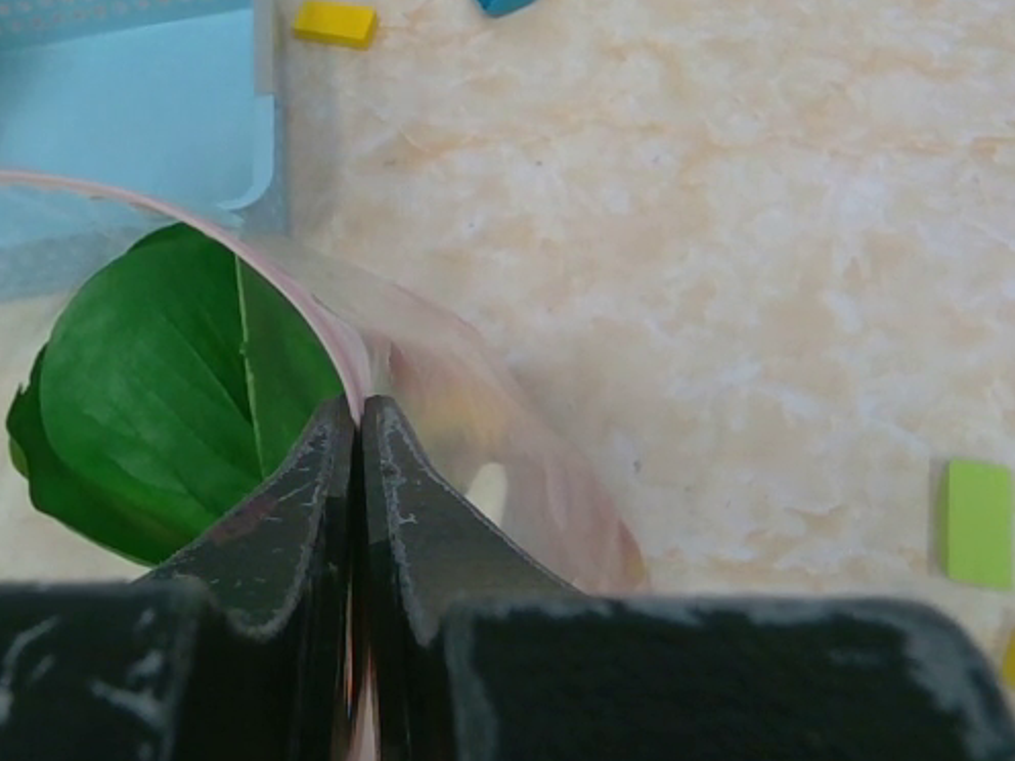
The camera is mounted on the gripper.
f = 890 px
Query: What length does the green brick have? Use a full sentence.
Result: The longest visible dimension of the green brick is 54 mm.
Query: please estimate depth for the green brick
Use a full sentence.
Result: The camera's distance to the green brick comes out to 393 mm.
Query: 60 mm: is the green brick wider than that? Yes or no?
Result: No.
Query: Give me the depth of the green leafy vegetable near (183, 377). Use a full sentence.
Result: The green leafy vegetable near (183, 377) is at a depth of 220 mm.
